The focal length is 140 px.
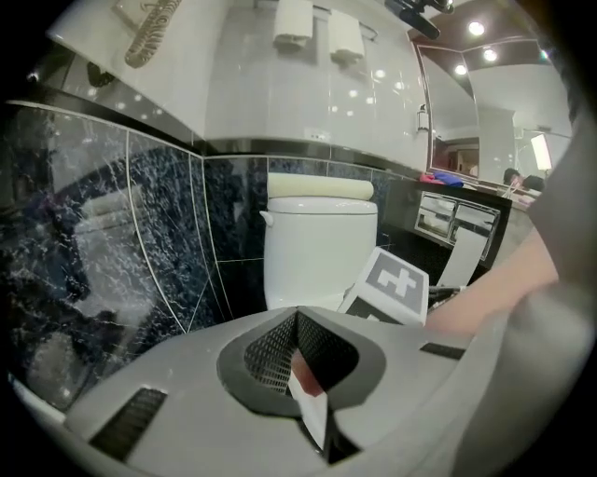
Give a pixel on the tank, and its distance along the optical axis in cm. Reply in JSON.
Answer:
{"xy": [321, 251], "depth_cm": 39.3}

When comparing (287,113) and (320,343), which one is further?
(287,113)

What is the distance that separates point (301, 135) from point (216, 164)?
0.32 meters

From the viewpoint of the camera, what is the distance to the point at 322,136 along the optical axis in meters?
0.46

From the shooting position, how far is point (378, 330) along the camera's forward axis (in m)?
0.06

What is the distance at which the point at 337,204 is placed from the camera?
0.37 metres

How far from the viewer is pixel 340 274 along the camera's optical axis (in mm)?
429

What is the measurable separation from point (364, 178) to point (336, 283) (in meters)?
0.47

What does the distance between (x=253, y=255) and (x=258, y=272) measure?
0.09 m

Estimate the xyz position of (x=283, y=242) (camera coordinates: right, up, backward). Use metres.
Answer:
(-0.034, -0.017, -0.391)

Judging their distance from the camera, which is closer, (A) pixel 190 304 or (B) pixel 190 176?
(A) pixel 190 304

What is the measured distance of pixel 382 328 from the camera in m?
0.06

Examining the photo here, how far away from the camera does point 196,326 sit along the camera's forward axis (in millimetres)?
283

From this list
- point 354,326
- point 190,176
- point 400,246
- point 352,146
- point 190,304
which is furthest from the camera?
point 400,246

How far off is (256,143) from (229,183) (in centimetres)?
16.6

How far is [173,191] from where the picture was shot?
244 millimetres

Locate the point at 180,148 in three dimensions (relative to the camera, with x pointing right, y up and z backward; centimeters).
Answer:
(-27.3, 21.0, -24.6)

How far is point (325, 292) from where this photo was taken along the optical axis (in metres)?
0.43
